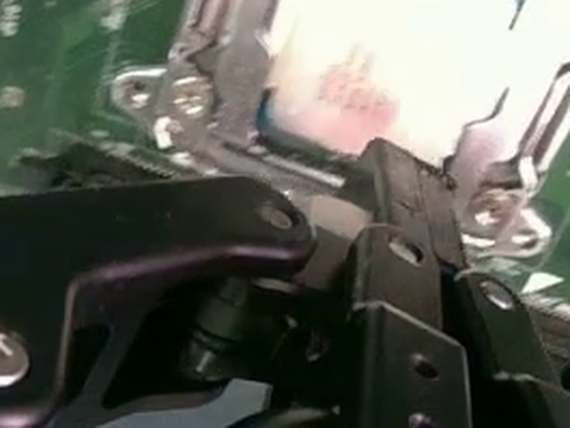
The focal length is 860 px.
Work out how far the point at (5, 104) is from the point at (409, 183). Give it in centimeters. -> 9.6
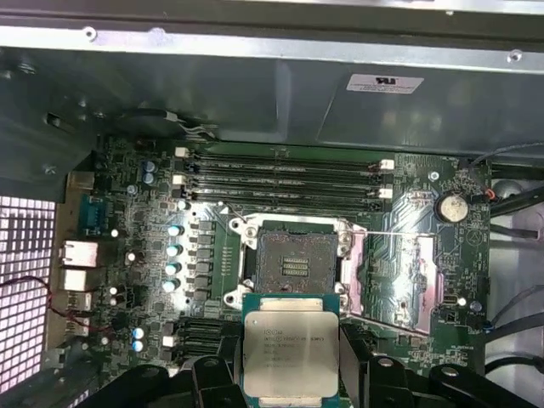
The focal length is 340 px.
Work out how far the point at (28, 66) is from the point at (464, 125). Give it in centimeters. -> 21.9
